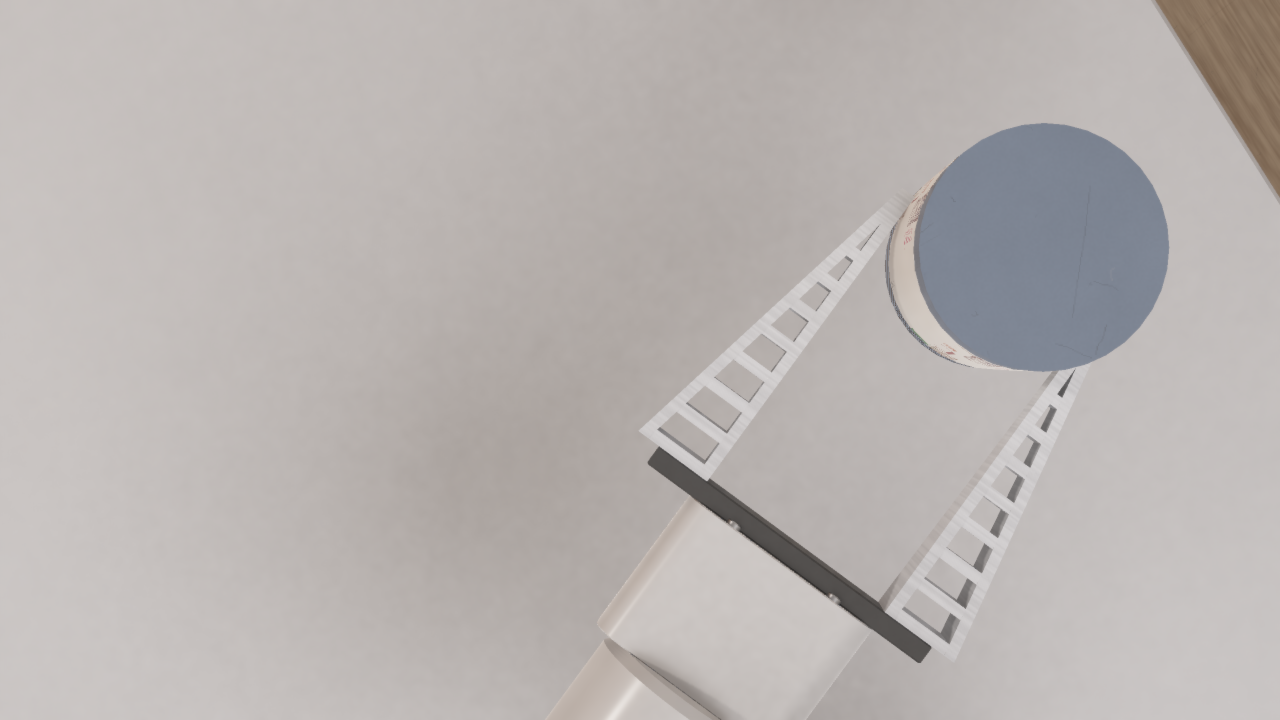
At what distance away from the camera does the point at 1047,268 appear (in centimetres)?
51.7

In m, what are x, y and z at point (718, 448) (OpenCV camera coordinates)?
(0.022, 0.024, 0.587)

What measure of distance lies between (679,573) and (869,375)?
0.250 meters

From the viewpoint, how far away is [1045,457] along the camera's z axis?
58.8cm

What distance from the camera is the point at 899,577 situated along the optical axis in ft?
1.979

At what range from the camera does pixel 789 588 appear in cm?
58.5

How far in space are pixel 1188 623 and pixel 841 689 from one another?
0.436 ft

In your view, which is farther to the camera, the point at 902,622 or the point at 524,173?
the point at 524,173

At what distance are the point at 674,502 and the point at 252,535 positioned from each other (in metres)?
0.164

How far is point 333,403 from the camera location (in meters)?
0.828

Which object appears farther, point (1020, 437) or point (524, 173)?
point (524, 173)

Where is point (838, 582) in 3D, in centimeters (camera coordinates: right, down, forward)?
(5.5, 6.1, 58.7)

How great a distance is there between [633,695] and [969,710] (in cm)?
26.6

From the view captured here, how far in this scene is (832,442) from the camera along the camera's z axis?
0.817 metres

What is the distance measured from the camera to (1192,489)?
808mm

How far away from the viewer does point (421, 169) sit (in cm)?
83.3

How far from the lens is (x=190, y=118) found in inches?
33.06

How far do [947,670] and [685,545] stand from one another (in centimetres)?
25.3

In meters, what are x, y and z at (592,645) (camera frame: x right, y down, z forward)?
(-0.018, 0.109, 0.816)

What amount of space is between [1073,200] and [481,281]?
0.353 metres
